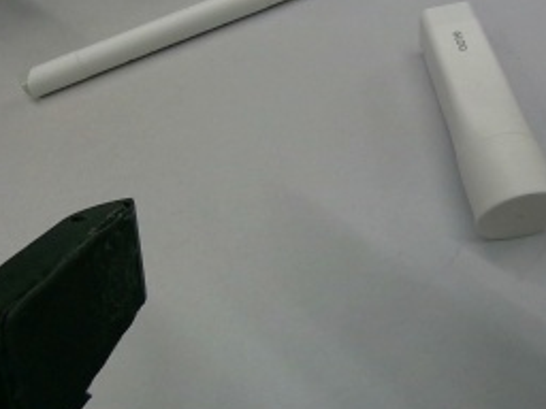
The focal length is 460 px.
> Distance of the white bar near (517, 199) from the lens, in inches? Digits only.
4.8
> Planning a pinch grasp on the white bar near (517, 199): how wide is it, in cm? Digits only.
2.1
